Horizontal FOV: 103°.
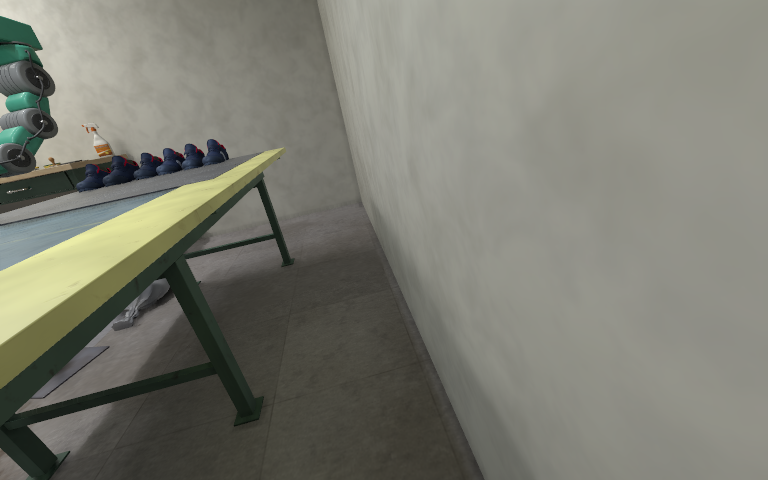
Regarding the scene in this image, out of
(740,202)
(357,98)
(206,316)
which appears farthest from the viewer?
(357,98)

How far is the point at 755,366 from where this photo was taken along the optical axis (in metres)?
0.14

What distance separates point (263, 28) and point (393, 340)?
107.05 inches

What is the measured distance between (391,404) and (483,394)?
48.3cm

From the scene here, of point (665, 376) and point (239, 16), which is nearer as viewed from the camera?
point (665, 376)

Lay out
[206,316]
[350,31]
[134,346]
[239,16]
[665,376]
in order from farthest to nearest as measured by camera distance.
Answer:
[239,16], [134,346], [350,31], [206,316], [665,376]

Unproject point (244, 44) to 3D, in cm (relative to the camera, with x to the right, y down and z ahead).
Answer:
(-116.0, -162.5, 255.4)

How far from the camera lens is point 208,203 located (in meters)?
0.66

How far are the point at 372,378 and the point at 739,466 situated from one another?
101.6cm

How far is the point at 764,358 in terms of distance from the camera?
13.8cm

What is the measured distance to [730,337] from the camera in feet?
0.49

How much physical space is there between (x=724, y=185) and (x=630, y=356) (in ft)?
0.43

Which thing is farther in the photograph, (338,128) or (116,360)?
(338,128)

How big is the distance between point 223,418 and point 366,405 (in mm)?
497

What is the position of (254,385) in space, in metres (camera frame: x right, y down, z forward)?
(-0.485, 0.545, 1.152)

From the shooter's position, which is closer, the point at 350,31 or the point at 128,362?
the point at 350,31

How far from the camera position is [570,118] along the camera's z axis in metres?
0.21

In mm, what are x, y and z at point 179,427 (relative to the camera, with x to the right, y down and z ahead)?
(-693, 635, 1041)

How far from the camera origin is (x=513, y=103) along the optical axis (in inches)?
10.74

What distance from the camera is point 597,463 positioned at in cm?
27.9

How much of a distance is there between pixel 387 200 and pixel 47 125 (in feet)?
4.16

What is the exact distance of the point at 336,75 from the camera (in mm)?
2404

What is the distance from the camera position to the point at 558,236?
0.841 ft
